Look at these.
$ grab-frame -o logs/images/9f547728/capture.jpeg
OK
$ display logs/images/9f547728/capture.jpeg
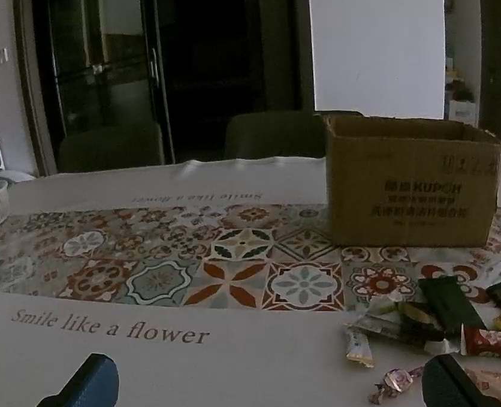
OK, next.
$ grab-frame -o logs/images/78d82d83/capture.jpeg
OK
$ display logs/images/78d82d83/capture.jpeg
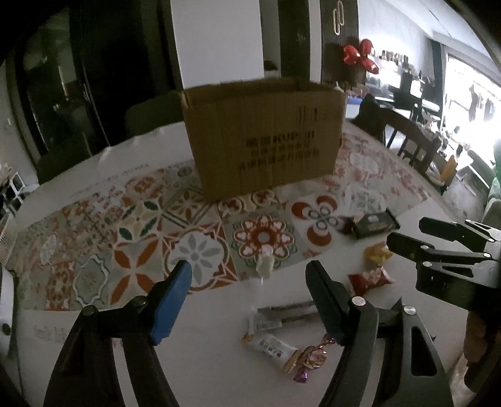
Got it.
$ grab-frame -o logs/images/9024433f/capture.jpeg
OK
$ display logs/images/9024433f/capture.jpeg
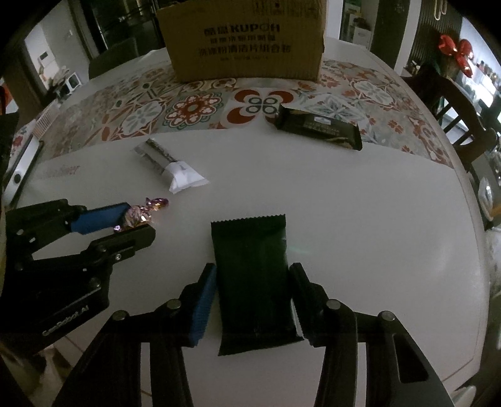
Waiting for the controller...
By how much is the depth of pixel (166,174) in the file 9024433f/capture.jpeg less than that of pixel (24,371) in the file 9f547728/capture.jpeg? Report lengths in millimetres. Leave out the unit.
149
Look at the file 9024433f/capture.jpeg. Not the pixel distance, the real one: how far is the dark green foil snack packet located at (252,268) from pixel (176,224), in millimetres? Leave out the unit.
72
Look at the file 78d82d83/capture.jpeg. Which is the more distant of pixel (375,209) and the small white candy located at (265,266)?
pixel (375,209)
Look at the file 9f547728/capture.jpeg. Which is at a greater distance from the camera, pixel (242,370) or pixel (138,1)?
pixel (138,1)
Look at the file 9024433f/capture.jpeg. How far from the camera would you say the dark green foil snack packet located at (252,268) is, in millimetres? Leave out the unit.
113
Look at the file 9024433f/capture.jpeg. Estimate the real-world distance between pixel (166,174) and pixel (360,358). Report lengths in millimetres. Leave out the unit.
212
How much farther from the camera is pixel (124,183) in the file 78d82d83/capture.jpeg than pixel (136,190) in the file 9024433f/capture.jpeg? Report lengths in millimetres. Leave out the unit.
195
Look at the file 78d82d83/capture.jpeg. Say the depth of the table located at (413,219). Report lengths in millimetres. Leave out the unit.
236
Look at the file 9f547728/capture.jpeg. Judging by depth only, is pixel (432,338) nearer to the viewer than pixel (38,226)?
yes
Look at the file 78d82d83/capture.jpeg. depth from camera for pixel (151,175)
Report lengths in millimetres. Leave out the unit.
363
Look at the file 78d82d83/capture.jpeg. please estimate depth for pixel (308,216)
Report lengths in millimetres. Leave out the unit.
260
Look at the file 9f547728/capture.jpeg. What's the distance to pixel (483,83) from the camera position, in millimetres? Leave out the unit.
2956
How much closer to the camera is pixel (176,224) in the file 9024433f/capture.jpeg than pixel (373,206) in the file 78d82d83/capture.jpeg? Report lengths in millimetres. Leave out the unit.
118
